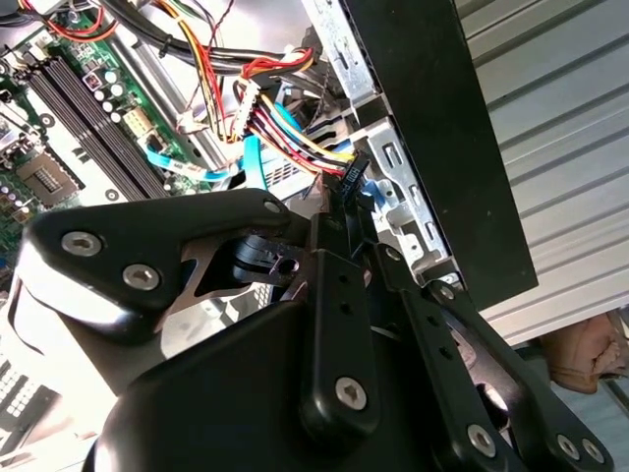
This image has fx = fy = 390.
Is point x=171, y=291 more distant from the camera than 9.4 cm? no
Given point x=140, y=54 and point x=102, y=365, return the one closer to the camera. point x=102, y=365
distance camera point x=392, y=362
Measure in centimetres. 8.6 cm
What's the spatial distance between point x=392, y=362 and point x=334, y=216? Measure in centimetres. 5.5 cm
